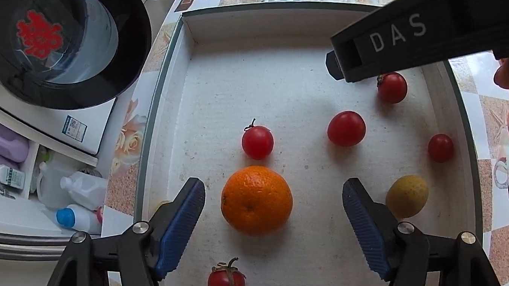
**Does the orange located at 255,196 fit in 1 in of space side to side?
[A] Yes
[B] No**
B

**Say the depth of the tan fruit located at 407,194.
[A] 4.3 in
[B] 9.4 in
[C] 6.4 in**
A

